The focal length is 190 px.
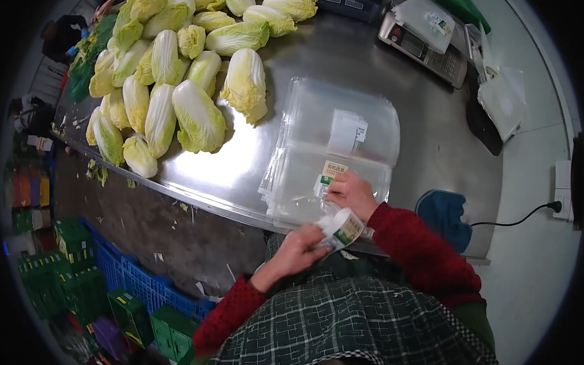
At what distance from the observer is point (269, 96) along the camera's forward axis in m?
0.47

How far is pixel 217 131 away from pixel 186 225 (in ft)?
3.60

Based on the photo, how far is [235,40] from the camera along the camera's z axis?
399 millimetres

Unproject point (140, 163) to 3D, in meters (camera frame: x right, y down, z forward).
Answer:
(-0.425, -0.052, 0.419)

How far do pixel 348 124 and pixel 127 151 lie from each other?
2.024 feet

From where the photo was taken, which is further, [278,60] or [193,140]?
[278,60]

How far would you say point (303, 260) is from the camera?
1.062 ft

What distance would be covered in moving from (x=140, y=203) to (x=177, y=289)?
2.511 feet

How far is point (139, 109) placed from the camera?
0.40 meters

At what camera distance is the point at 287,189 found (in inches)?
17.75

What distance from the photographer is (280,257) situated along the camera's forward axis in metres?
0.33

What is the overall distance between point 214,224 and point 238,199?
904mm

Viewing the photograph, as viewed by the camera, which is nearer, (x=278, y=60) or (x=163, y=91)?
(x=163, y=91)

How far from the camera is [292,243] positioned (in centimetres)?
33.1

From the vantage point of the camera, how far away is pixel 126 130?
0.49 meters

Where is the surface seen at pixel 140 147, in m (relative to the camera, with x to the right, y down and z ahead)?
(-0.441, -0.103, 0.430)

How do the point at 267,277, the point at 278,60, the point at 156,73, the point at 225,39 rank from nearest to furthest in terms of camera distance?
the point at 267,277 < the point at 156,73 < the point at 225,39 < the point at 278,60

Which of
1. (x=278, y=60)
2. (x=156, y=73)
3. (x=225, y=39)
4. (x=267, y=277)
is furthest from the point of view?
(x=278, y=60)

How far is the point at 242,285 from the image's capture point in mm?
311

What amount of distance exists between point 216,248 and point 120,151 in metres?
0.98

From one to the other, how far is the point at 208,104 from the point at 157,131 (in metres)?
0.16

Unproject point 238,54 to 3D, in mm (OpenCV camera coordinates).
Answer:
(-131, -313, 383)

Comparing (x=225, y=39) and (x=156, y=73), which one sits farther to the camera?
(x=225, y=39)
